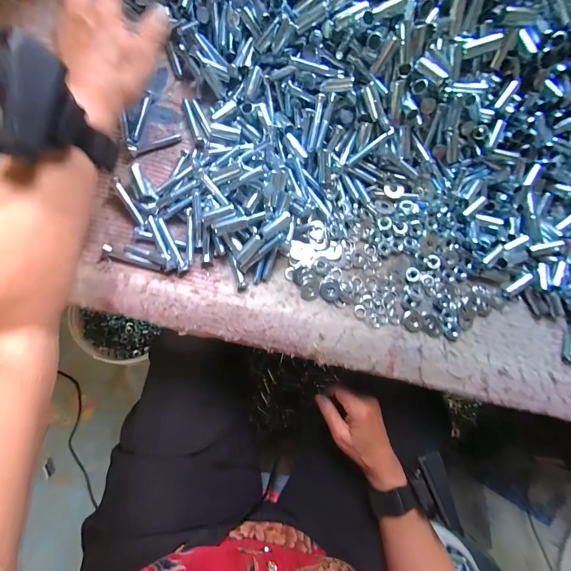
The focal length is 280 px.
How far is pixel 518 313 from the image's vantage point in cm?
33.7

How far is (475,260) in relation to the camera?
1.083ft

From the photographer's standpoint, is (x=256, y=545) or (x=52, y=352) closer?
(x=52, y=352)

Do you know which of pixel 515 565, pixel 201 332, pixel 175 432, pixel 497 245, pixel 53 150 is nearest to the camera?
pixel 53 150

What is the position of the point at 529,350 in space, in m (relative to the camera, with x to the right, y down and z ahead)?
(0.285, 0.076, 0.325)

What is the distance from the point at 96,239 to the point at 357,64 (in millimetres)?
327

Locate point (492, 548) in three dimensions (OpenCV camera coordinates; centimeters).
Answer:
(44.7, 56.9, 60.2)

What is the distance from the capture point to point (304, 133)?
0.31m

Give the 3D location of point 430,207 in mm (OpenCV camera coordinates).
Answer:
(172, -92, 329)

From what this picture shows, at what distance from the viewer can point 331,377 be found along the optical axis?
2.506 feet

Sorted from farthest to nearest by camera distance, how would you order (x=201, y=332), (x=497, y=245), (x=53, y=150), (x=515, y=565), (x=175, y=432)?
(x=515, y=565)
(x=175, y=432)
(x=497, y=245)
(x=201, y=332)
(x=53, y=150)

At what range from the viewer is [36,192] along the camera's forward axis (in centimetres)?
19.3

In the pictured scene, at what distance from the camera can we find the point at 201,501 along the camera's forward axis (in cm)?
34.8

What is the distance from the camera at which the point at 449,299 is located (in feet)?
1.07

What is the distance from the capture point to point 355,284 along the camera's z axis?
318 mm

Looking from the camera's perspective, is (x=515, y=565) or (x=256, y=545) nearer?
(x=256, y=545)

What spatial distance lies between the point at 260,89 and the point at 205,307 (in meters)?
0.26

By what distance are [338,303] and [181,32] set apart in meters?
0.35

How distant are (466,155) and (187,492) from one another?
53.9 cm

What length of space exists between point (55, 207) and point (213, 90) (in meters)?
0.23

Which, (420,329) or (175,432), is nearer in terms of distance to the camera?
(420,329)

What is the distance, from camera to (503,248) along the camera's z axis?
32.9cm

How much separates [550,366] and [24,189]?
52.7 cm
